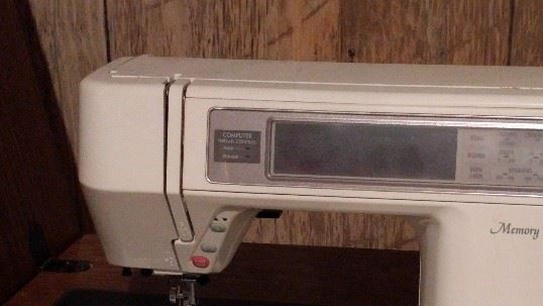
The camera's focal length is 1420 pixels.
[INFO] camera-to-sewing machine control panel at <389, 150> distance: 90.2 cm
[INFO] the lcd display screen at <363, 150> end-to-end length: 11.5 cm
[INFO] range to the white plastic casing at <475, 259>: 90.4 cm
